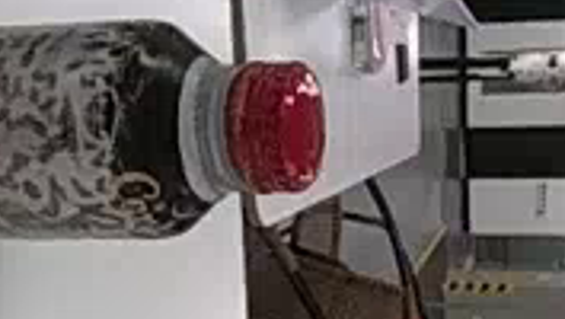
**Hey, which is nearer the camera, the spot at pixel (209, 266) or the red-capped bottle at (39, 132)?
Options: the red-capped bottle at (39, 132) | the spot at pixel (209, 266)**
the red-capped bottle at (39, 132)

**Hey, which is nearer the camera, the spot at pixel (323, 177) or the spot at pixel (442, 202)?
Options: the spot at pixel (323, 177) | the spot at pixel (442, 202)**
the spot at pixel (323, 177)

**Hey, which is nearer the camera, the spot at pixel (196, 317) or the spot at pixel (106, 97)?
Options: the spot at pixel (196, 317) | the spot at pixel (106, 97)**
the spot at pixel (106, 97)

